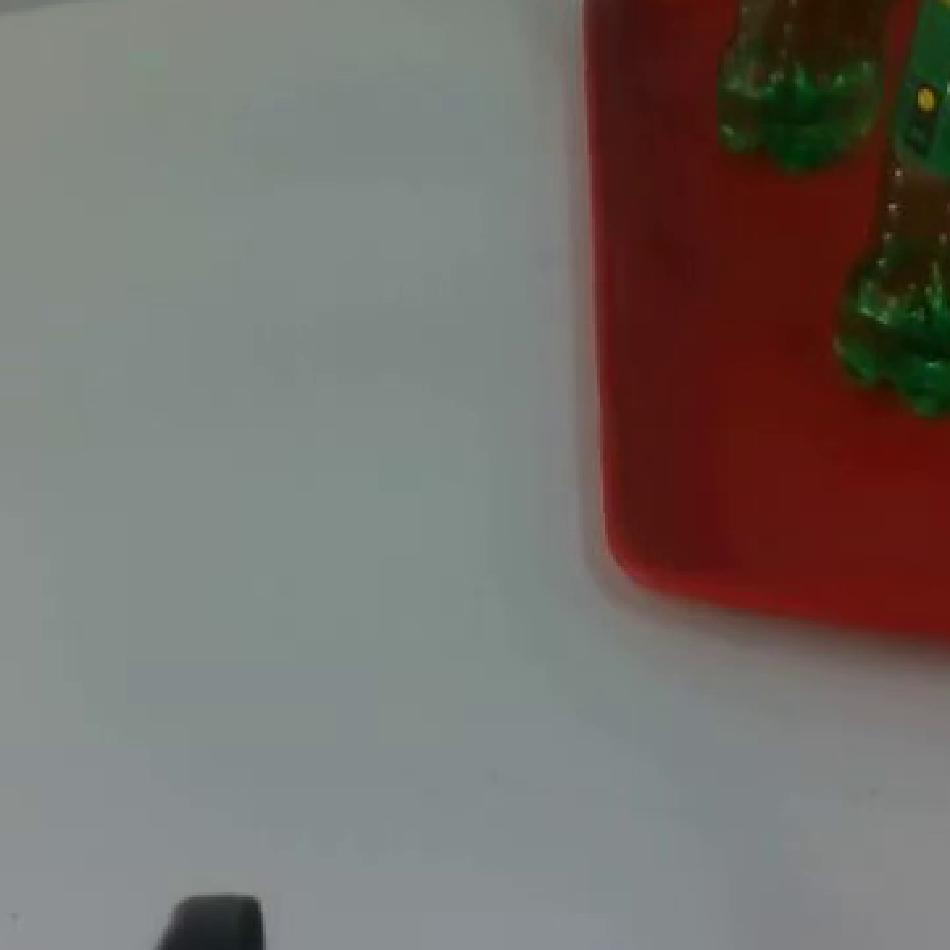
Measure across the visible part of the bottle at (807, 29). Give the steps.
Real span ≈ 5.0 cm
Edge pixels: (741, 21), (882, 40)
Span in the image = √((882 - 741)² + (40 - 21)²) = 142 px
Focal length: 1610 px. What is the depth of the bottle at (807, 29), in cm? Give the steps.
Distance = focal length × real span / span in the image = 1610 × 5.0 / 142 = 56.7 cm
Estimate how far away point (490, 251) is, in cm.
60.3
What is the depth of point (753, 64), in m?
0.60
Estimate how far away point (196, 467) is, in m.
0.54
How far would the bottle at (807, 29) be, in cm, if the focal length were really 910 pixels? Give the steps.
Distance = focal length × real span / span in the image = 910 × 5.0 / 142 = 32.0 cm
